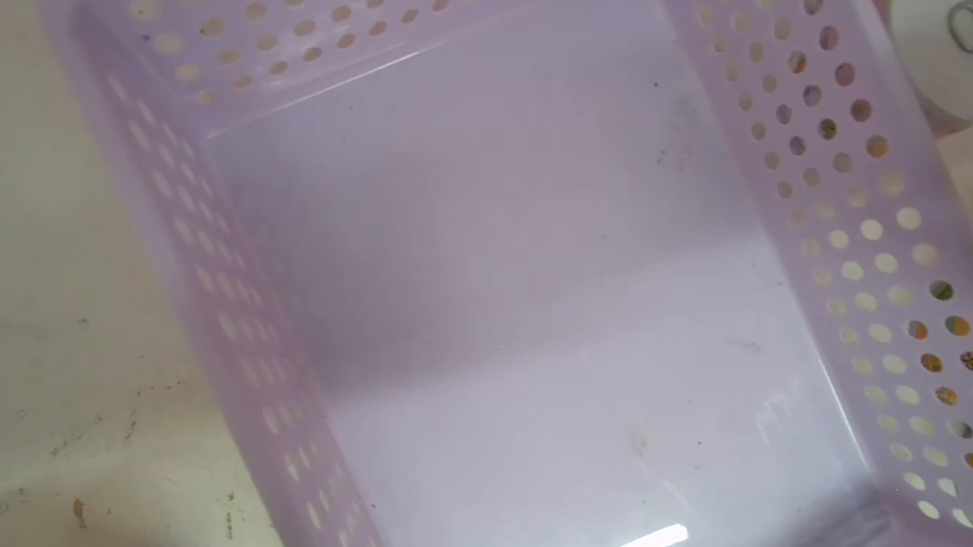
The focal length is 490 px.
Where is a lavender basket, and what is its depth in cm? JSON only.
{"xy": [272, 14], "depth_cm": 17.3}
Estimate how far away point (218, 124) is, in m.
0.212
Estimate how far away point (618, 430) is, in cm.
23.6
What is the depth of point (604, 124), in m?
0.246
